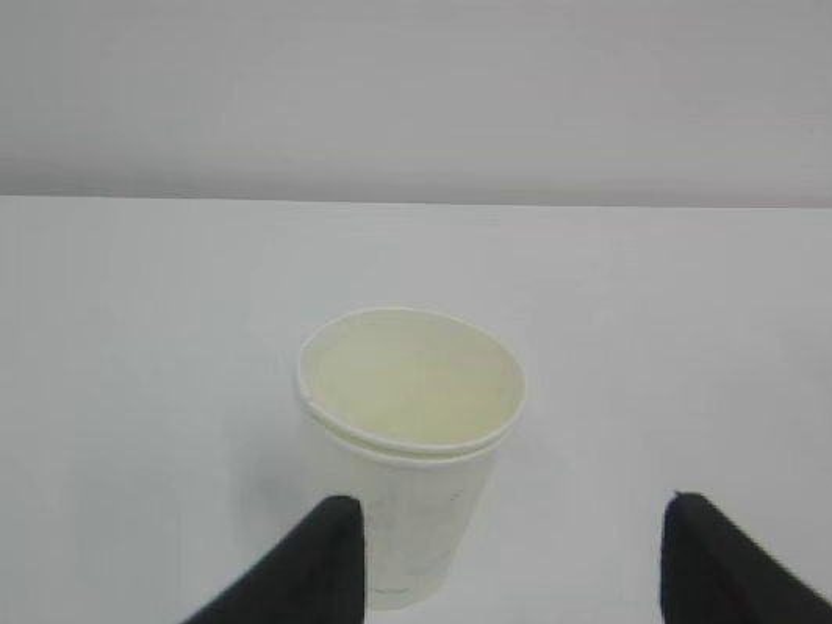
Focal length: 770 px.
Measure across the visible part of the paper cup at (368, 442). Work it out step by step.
Physical span ≈ 5.9 cm
Opposite edges: (303, 412), (478, 492)
Span in pixels = √((478 − 303)² + (492 − 412)²) = 192 px
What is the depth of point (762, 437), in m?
0.38
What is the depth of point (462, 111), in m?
0.52
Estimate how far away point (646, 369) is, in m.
0.41
